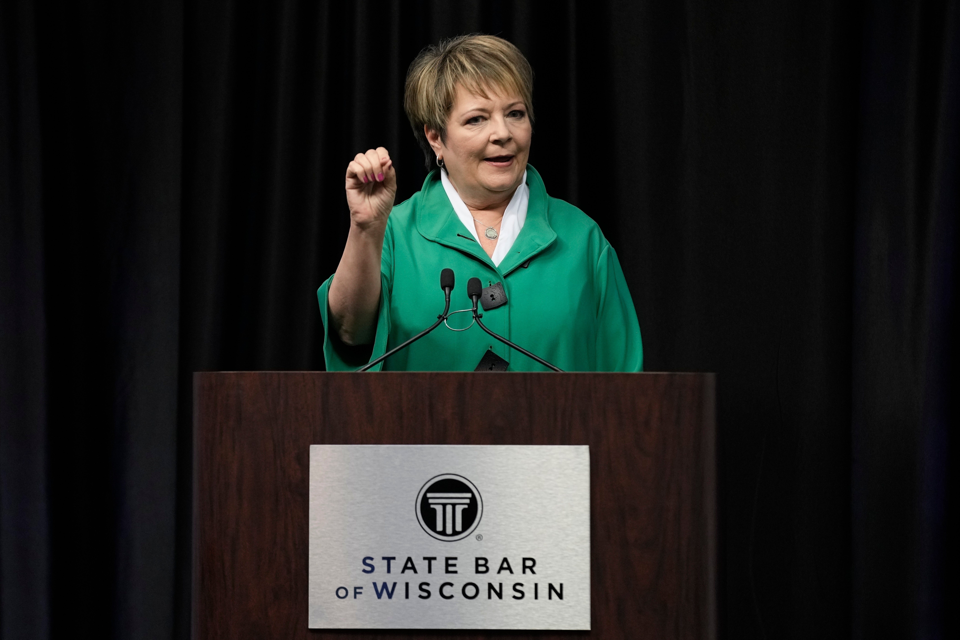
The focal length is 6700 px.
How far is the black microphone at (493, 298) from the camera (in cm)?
872.5
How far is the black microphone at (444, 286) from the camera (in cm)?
871.0
